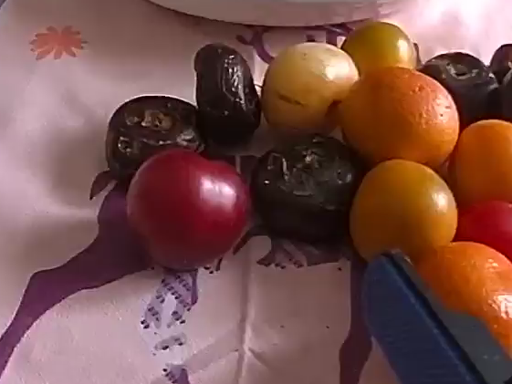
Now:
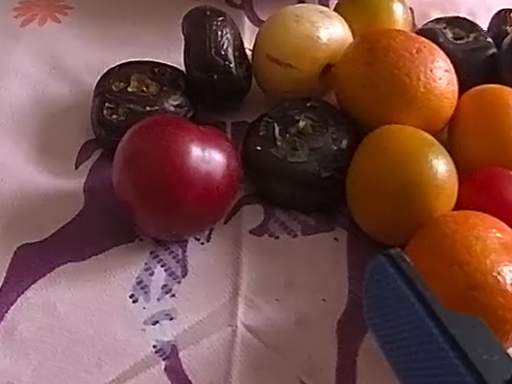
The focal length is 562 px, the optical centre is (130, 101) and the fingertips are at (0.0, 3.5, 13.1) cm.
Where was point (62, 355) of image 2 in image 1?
[75, 377]
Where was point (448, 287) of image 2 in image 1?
[447, 301]
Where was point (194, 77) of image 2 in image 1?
[206, 113]
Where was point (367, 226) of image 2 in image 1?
[369, 256]
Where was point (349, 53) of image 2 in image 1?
[354, 90]
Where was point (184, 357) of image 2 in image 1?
[193, 380]
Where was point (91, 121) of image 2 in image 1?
[106, 154]
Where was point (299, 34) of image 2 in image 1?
[307, 72]
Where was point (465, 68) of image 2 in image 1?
[467, 104]
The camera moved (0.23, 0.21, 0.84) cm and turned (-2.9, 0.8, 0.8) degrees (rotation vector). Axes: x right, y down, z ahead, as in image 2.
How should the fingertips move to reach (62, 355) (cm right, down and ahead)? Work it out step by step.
Same point in image 1: (75, 377)
Lens distortion: too large to triangulate
Depth by eye: about 16.0 cm
Right of the camera: about -2.1 cm
Down from the camera: about 7.8 cm
Offset = (right, down, depth) - fingertips = (-2.1, 7.8, 16.0) - (0.0, 3.5, 13.1) = (-2.1, 4.3, 2.9) cm
If I closed now, would that point be between the fingertips? no
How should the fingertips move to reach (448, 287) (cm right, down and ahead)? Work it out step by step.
Same point in image 1: (447, 301)
Lens distortion: too large to triangulate
Depth by eye: about 12.2 cm
Right of the camera: about 8.2 cm
Down from the camera: about 4.8 cm
Offset = (right, down, depth) - fingertips = (8.2, 4.8, 12.2) - (0.0, 3.5, 13.1) = (8.2, 1.3, -0.9) cm
If I closed now, would that point be between the fingertips? no
